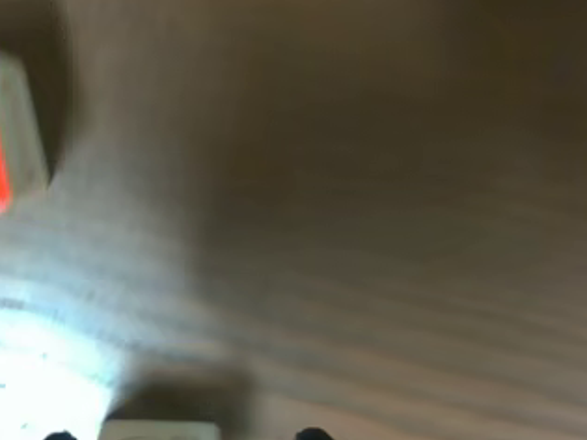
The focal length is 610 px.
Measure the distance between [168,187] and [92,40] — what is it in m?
0.04

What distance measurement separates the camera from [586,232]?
15.8 centimetres

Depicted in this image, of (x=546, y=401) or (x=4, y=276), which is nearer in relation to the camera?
(x=4, y=276)

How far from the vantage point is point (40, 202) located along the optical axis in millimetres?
135

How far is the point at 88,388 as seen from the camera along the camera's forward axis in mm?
143

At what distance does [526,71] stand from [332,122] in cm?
4.5

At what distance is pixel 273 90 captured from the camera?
140 millimetres

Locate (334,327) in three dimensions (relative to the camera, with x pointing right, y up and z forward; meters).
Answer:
(0.009, -0.026, 0.151)

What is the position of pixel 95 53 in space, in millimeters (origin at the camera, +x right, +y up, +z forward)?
(-44, 38, 132)

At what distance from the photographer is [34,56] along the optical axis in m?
0.13

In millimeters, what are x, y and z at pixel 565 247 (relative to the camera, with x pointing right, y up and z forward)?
(63, -7, 158)

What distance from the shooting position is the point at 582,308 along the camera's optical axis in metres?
0.16

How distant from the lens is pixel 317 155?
0.14m

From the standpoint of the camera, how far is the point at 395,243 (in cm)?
15.0

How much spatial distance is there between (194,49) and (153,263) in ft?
0.16

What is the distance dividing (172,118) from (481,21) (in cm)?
7.2

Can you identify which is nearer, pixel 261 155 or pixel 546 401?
pixel 261 155

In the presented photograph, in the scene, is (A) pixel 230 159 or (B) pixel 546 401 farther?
(B) pixel 546 401

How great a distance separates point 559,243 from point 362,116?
5.7 centimetres

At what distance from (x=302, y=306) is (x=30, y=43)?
0.09m

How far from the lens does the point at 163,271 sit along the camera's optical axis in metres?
0.14
